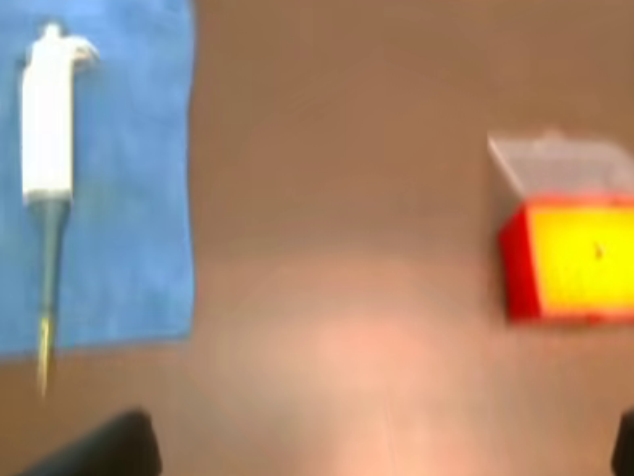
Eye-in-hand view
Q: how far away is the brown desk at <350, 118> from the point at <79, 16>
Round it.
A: 0.24 metres.
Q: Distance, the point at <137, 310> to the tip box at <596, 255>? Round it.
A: 0.34 metres.
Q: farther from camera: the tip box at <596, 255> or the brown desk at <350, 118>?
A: The brown desk.
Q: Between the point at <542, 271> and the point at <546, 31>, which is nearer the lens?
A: The point at <542, 271>.
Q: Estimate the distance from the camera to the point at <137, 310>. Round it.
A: 0.39 metres.
